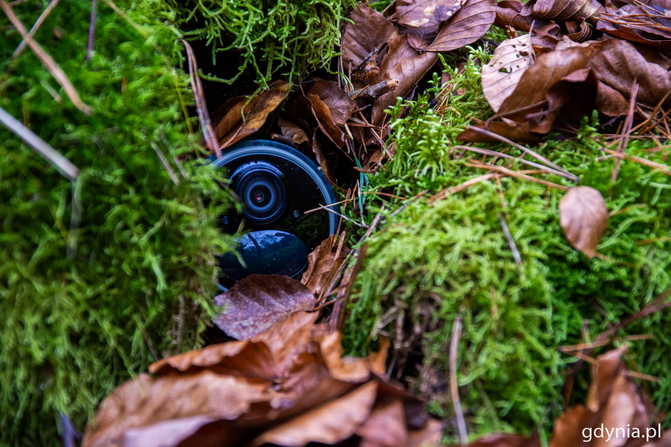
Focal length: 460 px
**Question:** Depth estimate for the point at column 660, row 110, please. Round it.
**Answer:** 24 cm

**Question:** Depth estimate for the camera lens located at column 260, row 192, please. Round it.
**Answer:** 28 cm

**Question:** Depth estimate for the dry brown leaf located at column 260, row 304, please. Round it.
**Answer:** 24 cm

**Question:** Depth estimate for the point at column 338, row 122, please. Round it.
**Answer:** 30 cm

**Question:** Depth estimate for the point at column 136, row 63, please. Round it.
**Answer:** 20 cm

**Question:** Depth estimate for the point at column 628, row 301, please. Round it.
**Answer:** 20 cm

